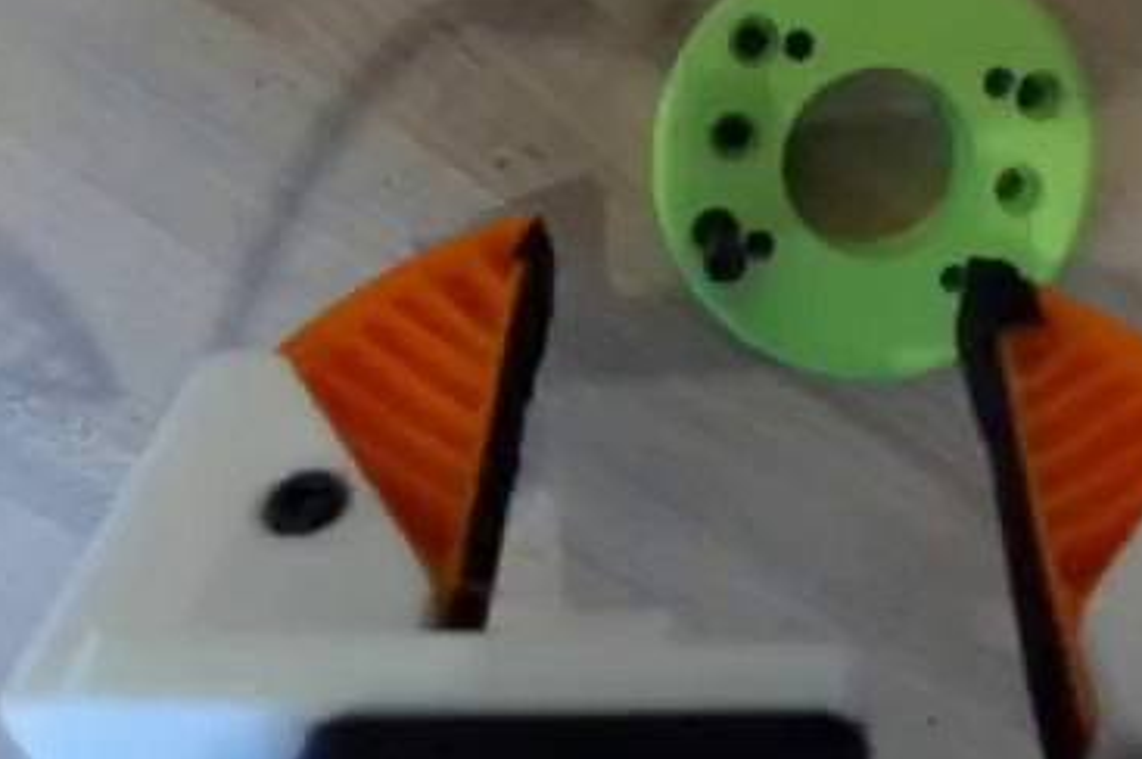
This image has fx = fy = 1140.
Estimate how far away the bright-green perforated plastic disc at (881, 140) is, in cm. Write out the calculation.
True size ≈ 8.7 cm
Opposite edges: (697, 296), (1040, 7)
Size in pixels = √((1040 - 697)² + (296 - 7)²) = 449 px
Depth = focal length × true size / size in pixels = 1140 × 8.7 / 449 = 22.1 cm
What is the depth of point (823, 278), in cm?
22.6
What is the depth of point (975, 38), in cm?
22.0
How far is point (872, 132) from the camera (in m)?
0.238
